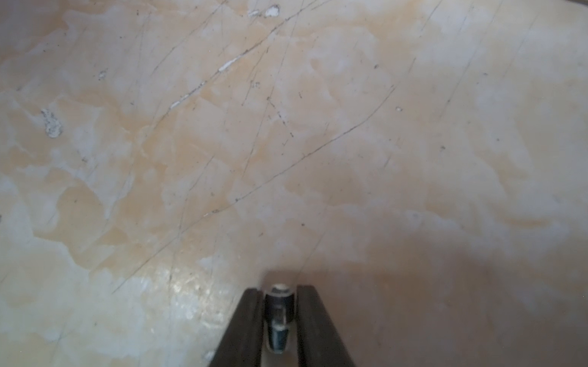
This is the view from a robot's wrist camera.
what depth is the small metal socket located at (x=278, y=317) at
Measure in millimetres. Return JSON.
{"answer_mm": 94}

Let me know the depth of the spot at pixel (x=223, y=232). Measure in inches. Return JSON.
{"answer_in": 4.3}

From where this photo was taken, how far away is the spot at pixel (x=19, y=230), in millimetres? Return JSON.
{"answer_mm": 110}

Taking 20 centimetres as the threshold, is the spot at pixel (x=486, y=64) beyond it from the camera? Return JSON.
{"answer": false}

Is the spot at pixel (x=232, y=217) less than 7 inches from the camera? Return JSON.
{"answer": true}

